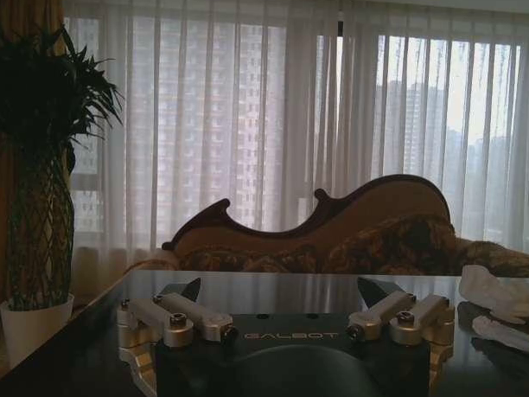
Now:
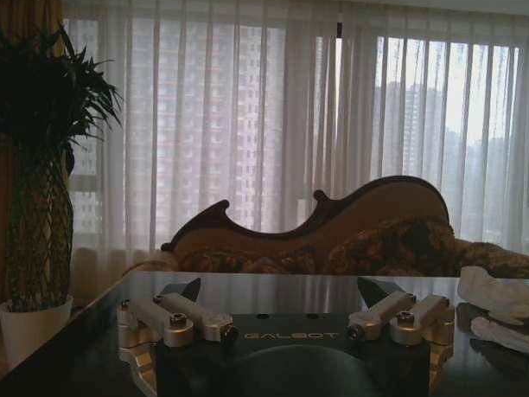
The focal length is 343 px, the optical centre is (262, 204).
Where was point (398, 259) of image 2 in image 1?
[398, 258]
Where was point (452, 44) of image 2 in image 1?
[453, 42]
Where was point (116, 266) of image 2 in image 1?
[117, 265]
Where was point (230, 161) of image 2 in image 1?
[231, 160]
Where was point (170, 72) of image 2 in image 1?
[171, 70]
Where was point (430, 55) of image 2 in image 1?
[431, 54]
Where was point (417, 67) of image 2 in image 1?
[418, 66]
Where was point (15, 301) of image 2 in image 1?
[16, 300]
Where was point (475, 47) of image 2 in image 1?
[477, 45]
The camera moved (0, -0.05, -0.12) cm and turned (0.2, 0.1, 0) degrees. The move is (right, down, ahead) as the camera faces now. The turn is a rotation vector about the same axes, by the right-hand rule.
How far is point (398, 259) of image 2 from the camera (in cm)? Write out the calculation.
Match in image 1: (398, 258)
Lens distortion: small
Without the rotation = (398, 258) rotated by (-0.2, -0.1, 0) degrees = (397, 259)
Parallax in x = 397 - 398 = -1 px, too small to triangulate
Estimated depth ≈ 172.4 cm
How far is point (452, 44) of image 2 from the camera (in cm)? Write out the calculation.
Match in image 1: (453, 42)
Lens distortion: small
Without the rotation = (453, 42) rotated by (-0.2, -0.1, 0) degrees = (452, 44)
Parallax in x = 452 - 452 = 0 px, too small to triangulate
Estimated depth ≈ 261.3 cm
